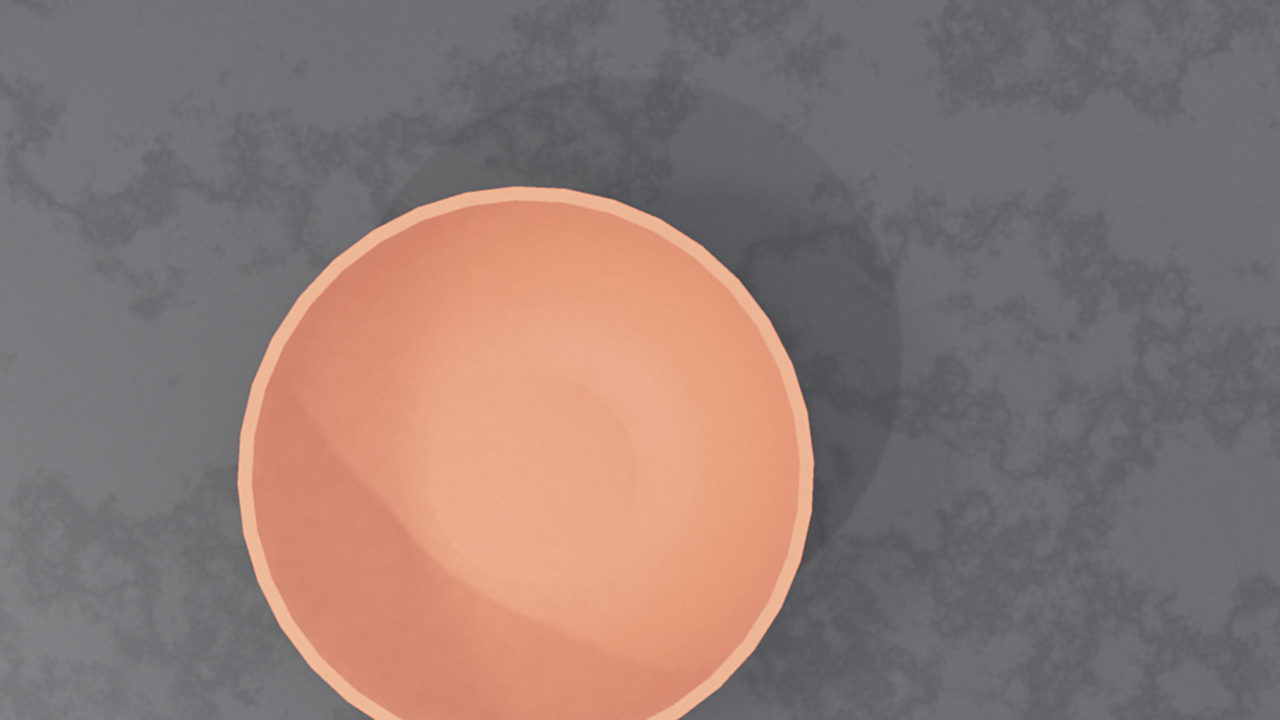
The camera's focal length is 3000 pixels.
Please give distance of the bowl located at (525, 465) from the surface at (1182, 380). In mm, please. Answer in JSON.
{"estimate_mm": 158}
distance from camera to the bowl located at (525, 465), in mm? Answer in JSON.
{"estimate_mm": 712}
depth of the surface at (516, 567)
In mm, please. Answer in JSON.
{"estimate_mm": 710}
